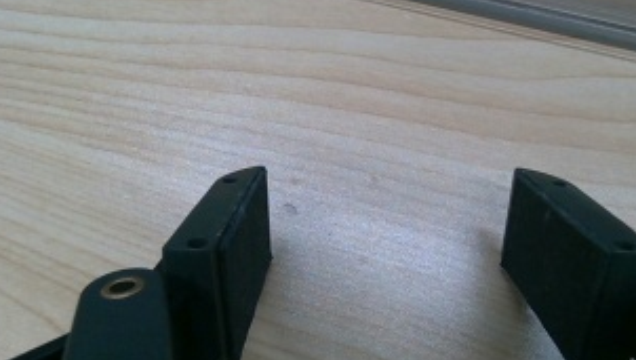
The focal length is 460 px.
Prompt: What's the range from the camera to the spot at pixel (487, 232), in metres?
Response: 0.112 meters or so.

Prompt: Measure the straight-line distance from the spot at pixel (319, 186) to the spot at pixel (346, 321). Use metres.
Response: Roughly 0.035 meters.

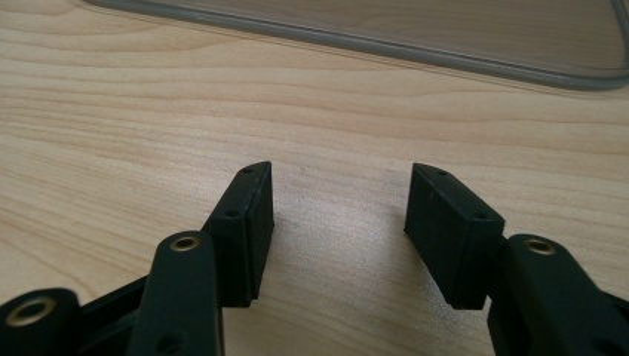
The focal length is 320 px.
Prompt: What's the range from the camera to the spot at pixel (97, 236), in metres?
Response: 0.110 meters or so.

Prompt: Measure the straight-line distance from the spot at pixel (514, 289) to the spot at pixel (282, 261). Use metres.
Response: Roughly 0.069 meters.

